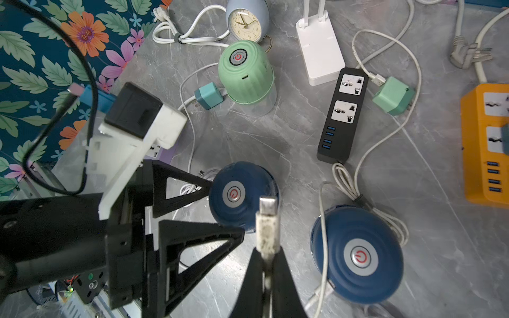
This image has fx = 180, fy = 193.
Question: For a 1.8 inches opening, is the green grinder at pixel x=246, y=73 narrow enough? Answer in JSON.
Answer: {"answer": false}

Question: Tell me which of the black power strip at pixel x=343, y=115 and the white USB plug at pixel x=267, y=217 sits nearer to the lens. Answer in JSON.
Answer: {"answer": "white USB plug"}

